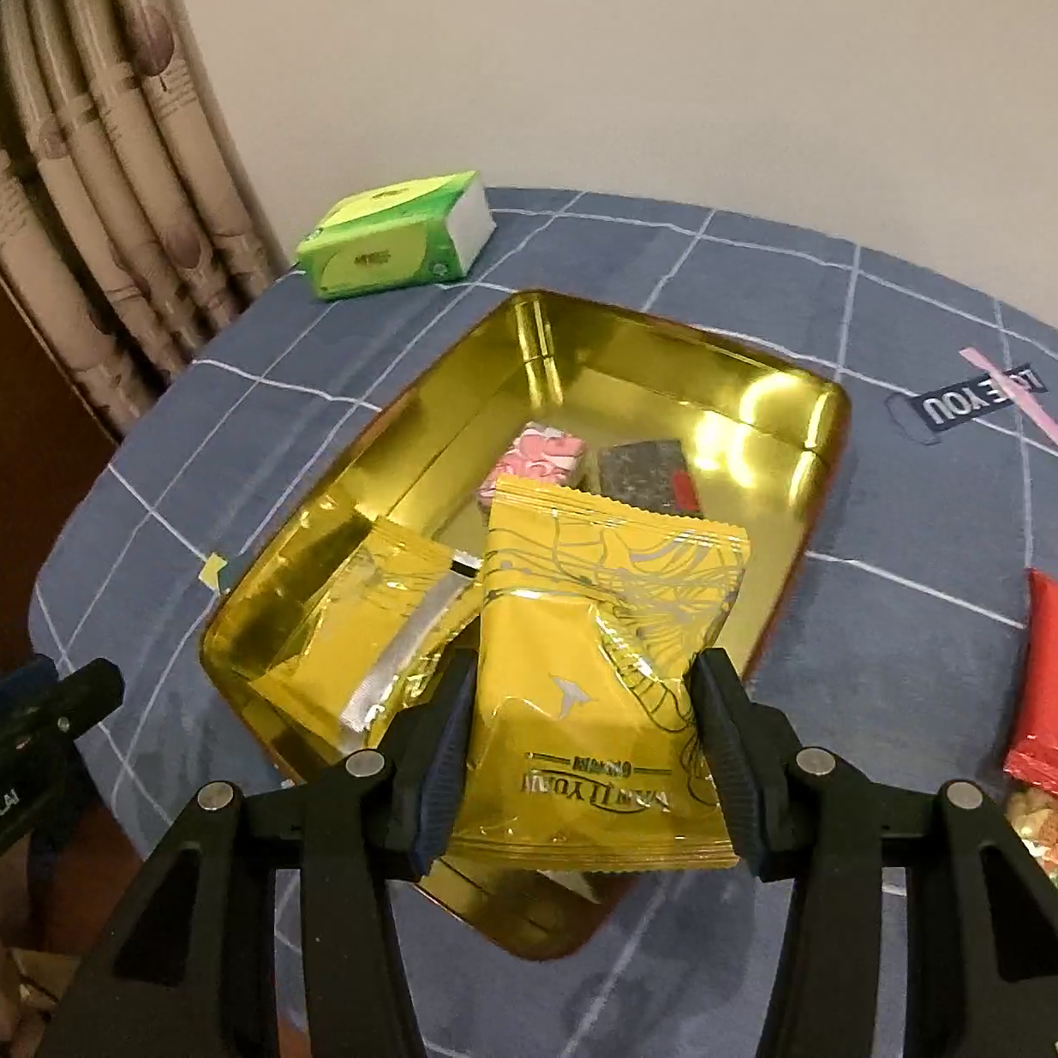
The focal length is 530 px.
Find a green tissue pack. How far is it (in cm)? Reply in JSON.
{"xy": [387, 241], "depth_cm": 31.9}
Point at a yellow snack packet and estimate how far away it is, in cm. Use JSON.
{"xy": [601, 680], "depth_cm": 11.1}
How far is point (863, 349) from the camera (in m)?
0.279
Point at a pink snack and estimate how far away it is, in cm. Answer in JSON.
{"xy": [546, 455], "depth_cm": 22.1}
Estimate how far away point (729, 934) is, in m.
0.138
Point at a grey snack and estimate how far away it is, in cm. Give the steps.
Pixel: (644, 468)
Edge pixels: (597, 481), (691, 477)
Size in pixels = √((691 − 597)² + (481 − 477)²) = 94 px
Actual size ≈ 3.8 cm
Depth = focal length × actual size / size in pixels = 530 × 3.8 / 94 = 21.4 cm
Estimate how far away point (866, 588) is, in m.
0.202
